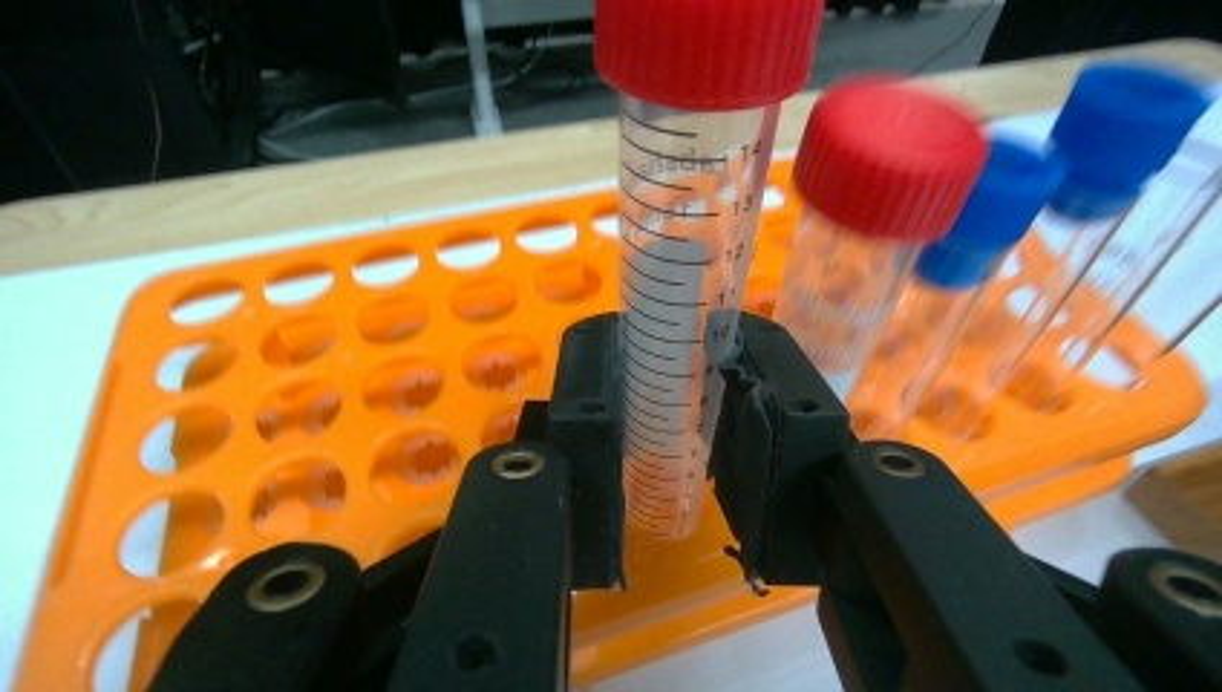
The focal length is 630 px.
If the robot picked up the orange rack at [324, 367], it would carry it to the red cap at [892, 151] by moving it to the right in the frame.
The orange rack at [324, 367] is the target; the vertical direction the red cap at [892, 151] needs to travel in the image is down.
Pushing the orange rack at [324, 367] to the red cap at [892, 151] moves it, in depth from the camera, closer
